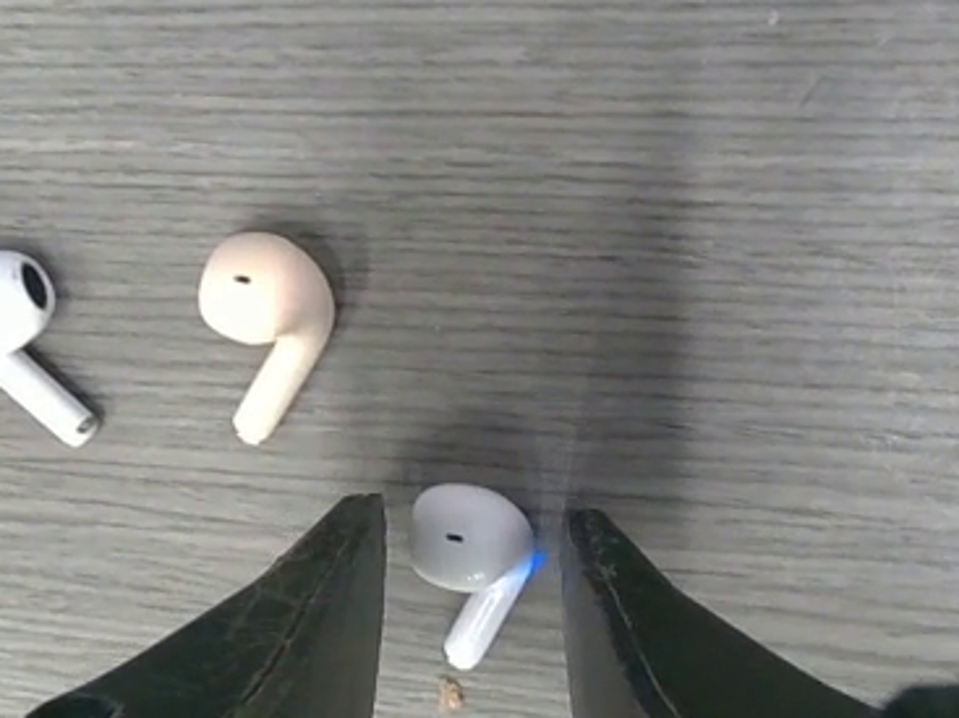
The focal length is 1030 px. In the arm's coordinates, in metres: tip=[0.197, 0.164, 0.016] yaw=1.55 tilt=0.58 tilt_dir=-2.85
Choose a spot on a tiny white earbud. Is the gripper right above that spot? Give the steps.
Tiny white earbud: pixel (461, 541)
Where the gripper would land: (468, 531)
Gap right in the image ≈ -0.001 m
Gap up in the image ≈ 0.000 m
Image right, in the arm's axes = (cos(yaw), sin(yaw)) = (cos(1.55), sin(1.55)) = (0.021, 1.000)
Image up, in the arm's axes = (-sin(yaw), cos(yaw)) = (-1.000, 0.021)
Move = gap right × image right + gap up × image up = -0.001 × (0.021, 1.000) + 0.000 × (-1.000, 0.021) = (0.000, -0.001) m
Target = tip + move = (0.197, 0.164) + (0.000, -0.001) = (0.197, 0.163) m
Length of the move = √(0.000² + (-0.001)²) = 0.001 m
Lined up (within 0.02 m)? 0.001 < 0.02, so yes
